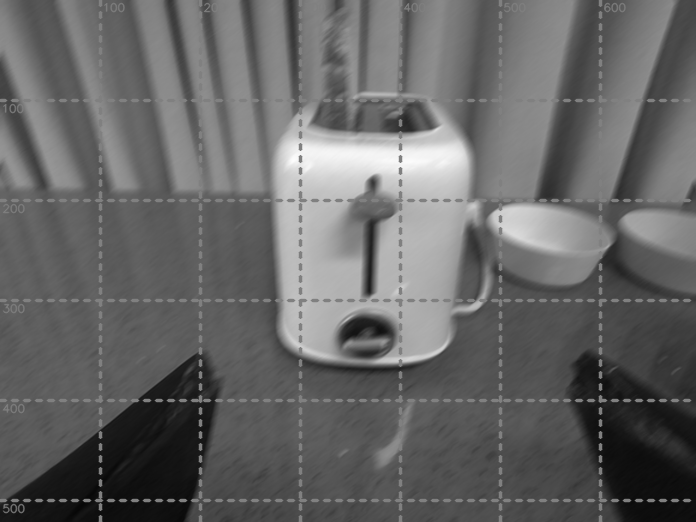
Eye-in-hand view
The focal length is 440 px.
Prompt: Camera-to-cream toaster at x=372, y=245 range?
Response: around 255 mm

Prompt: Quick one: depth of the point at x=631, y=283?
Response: around 434 mm

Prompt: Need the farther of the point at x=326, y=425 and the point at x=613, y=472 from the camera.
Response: the point at x=326, y=425

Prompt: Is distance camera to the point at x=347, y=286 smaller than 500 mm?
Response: yes

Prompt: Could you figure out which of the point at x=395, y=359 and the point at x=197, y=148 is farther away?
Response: the point at x=197, y=148

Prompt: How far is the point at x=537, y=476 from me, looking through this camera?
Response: around 244 mm

